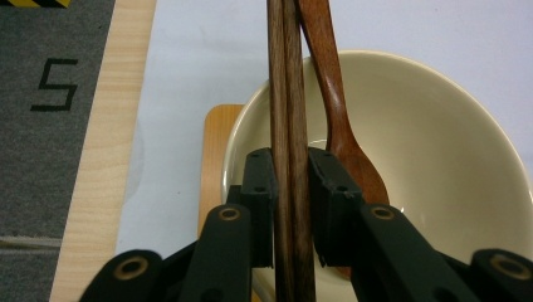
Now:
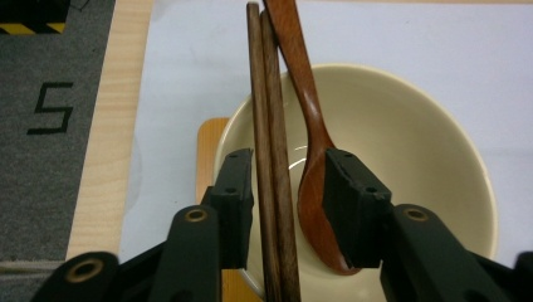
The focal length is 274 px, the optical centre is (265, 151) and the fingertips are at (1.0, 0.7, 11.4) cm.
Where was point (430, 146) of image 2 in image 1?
[462, 147]
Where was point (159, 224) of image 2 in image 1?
[160, 216]
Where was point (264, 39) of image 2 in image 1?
[286, 18]
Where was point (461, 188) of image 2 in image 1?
[496, 193]
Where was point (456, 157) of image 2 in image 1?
[493, 160]
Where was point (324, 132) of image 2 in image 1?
[347, 127]
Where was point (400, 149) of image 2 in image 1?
[427, 148]
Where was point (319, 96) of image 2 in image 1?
[344, 86]
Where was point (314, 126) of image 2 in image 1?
[337, 119]
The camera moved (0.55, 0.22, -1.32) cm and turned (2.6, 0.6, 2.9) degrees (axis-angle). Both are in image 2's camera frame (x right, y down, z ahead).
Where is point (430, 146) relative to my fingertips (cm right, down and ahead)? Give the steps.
Match in image 1: (462, 147)
Lens distortion: small
Without the rotation = (462, 147) rotated by (-2.6, -0.6, -2.9) degrees = (457, 150)
Disparity in x = 457 - 430 = 27 px
Pixels from centre = 457 - 265 = 192 px
Depth = (focal length * move right - pixels from centre * move ahead) / disparity = (274 * 0.55 - 192 * (-1.32)) / 27 = (150.7 - (-253.44)) / 27 = 404.14 / 27 = 15.0 cm
Right of the camera = (x - centre x) * depth / focal length = (430 - 265) * 15.0 / 274 = 9.0 cm
Down from the camera = (y - centre y) * depth / focal length = (146 - 151) * 15.0 / 274 = -0.3 cm
From the fingertips = (right, down, depth) - fingertips = (9.0, -0.3, 15.0) - (1.0, 0.7, 11.4) = (8.0, -1.0, 3.6) cm
Between the fingers? no
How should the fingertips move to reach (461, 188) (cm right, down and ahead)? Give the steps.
Match in image 1: (496, 193)
Lens distortion: small
Without the rotation = (496, 193) rotated by (-2.6, -0.6, -2.9) degrees = (495, 194)
Disparity in x = 495 - 461 = 34 px
Pixels from centre = 495 - 265 = 230 px
Depth = (focal length * move right - pixels from centre * move ahead) / disparity = (274 * 0.55 - 230 * (-1.32)) / 34 = (150.7 - (-303.6)) / 34 = 454.3 / 34 = 13.4 cm
Right of the camera = (x - centre x) * depth / focal length = (461 - 265) * 13.4 / 274 = 9.6 cm
Down from the camera = (y - centre y) * depth / focal length = (188 - 151) * 13.4 / 274 = 1.8 cm
From the fingertips = (right, down, depth) - fingertips = (9.6, 1.8, 13.4) - (1.0, 0.7, 11.4) = (8.6, 1.1, 2.0) cm
Between the fingers? no
